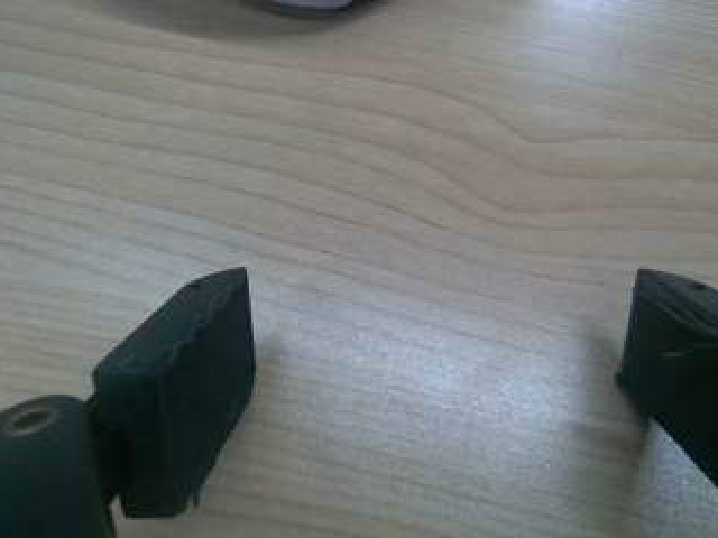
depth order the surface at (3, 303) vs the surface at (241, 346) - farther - the surface at (3, 303)
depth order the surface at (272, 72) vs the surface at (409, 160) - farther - the surface at (272, 72)
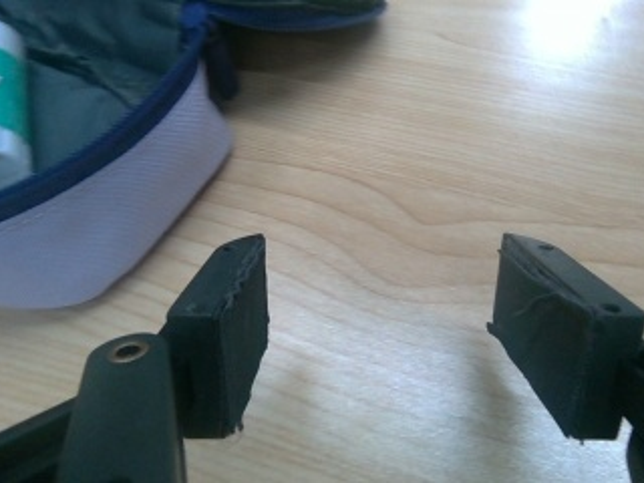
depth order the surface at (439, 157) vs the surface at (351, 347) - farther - the surface at (439, 157)
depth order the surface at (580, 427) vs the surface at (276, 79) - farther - the surface at (276, 79)
